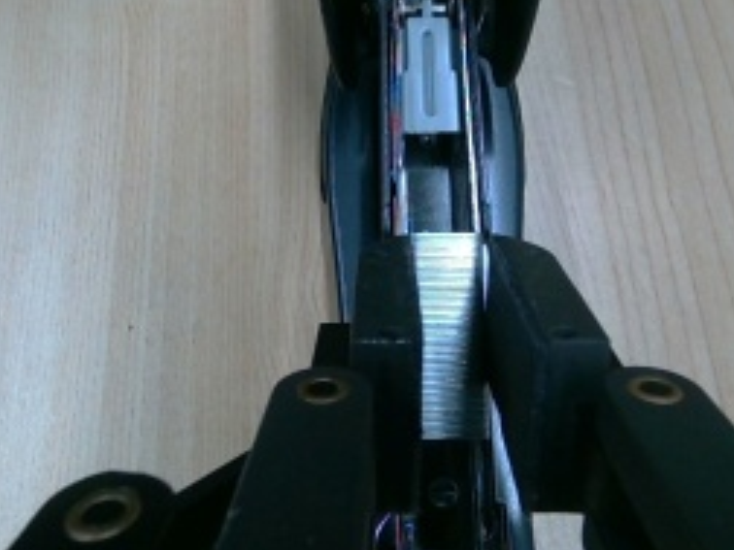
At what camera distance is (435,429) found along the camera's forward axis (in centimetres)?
9.6

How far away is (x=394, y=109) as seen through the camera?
0.437ft

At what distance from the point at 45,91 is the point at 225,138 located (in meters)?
0.056

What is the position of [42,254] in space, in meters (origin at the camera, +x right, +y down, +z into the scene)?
(-0.086, -0.006, 0.172)

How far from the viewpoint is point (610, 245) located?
0.166 meters

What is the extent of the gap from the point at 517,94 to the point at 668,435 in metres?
0.122

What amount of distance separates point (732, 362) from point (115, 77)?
7.39 inches

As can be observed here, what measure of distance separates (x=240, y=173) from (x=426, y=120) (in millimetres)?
66

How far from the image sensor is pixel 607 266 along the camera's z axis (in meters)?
0.165

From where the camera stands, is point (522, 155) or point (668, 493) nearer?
point (668, 493)

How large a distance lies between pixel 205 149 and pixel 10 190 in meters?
0.054

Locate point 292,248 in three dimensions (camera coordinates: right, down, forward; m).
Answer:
(-0.019, -0.007, 0.170)

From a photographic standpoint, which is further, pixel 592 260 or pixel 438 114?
pixel 592 260

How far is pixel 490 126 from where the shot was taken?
155mm

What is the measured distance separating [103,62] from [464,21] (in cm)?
11.2

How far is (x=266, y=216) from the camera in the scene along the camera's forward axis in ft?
0.566

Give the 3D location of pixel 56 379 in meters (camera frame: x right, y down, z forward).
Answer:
(-0.077, 0.026, 0.162)

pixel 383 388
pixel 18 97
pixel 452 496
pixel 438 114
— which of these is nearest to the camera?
pixel 383 388

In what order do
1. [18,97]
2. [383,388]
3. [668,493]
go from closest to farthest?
[668,493] → [383,388] → [18,97]

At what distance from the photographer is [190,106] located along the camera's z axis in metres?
0.184

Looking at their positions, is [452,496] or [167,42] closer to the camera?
[452,496]

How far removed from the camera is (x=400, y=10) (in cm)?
14.0

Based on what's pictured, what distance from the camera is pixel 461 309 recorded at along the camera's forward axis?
0.325ft
